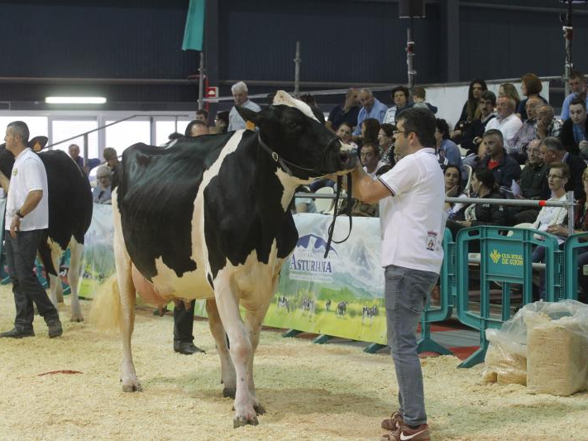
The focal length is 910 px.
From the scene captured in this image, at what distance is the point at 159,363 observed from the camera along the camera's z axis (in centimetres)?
832

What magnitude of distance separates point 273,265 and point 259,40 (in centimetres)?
2103

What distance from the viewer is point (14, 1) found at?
25.2 meters

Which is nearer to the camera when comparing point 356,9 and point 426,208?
point 426,208

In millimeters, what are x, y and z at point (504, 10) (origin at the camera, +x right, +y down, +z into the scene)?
(6628, -6602, 28632)

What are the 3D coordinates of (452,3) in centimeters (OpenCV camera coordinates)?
(482, -658, 2768)

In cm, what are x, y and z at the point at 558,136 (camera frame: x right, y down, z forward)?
(329, -105, 1131)

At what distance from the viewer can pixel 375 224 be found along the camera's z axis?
891cm

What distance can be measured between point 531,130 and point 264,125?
22.2 ft

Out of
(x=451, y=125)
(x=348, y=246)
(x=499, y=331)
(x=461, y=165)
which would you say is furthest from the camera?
(x=451, y=125)

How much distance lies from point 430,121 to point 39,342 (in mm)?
5609

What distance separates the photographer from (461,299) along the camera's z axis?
8318 mm

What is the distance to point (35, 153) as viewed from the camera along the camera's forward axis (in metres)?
9.89

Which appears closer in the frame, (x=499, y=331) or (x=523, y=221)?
(x=499, y=331)

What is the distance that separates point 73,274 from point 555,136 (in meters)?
6.20

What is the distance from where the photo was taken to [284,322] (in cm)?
979

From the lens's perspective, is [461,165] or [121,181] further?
[461,165]

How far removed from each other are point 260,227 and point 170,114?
2008 centimetres

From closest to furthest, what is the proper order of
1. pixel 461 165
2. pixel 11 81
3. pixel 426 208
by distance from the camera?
pixel 426 208 → pixel 461 165 → pixel 11 81

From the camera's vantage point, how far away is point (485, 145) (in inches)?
449

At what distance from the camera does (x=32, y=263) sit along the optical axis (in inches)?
384

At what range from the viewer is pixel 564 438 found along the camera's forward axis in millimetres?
5634

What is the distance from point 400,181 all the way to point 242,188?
1291 millimetres
